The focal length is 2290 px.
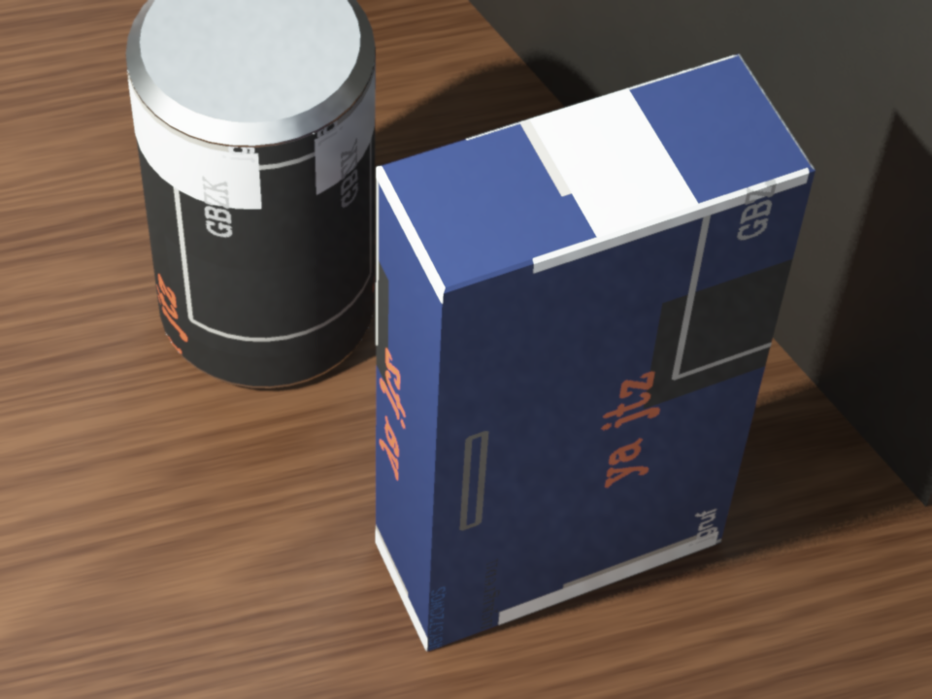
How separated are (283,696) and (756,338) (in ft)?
0.55

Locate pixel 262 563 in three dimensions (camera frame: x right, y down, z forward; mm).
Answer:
(-58, 61, 655)

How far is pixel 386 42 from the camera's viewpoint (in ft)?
2.52

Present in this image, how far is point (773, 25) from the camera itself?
2.040 ft

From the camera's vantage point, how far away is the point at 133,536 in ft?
2.16

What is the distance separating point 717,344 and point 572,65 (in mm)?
193

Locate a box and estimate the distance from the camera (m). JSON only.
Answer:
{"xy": [576, 342], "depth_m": 0.539}

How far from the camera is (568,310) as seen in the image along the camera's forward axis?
1.726 feet

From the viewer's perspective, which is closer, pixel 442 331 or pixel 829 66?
pixel 442 331

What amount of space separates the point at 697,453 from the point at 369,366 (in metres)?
0.12

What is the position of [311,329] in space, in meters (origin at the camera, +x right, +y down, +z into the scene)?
(-0.045, -0.006, 0.665)

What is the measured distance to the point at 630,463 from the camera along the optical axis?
0.60 m

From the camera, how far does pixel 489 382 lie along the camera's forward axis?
1.763ft

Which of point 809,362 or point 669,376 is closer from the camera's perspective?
point 669,376

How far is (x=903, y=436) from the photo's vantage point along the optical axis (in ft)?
2.18

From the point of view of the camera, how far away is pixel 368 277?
0.68 meters

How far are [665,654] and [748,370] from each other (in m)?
0.10

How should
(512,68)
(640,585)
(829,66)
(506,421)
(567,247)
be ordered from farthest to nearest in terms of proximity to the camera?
(512,68) → (640,585) → (829,66) → (506,421) → (567,247)
